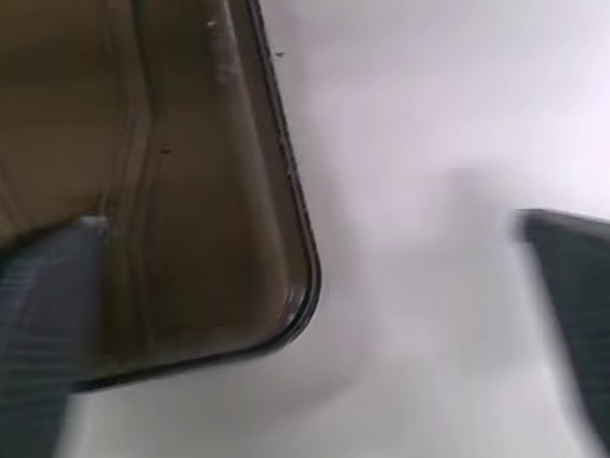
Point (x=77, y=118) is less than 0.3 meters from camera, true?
Yes.
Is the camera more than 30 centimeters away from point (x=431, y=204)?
No.
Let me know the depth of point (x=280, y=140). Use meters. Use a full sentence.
Along the camera's viewing axis, point (x=280, y=140) is 0.129 meters out.
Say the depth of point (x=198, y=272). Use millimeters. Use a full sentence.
The z-distance from the camera to point (x=198, y=272) is 118 millimeters.
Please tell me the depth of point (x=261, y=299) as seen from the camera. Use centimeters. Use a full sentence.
The z-distance from the camera to point (x=261, y=299) is 12.1 centimeters.
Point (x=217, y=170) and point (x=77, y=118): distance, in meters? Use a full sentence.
The distance separating point (x=217, y=170) and point (x=77, y=118) is roughly 0.029 meters.
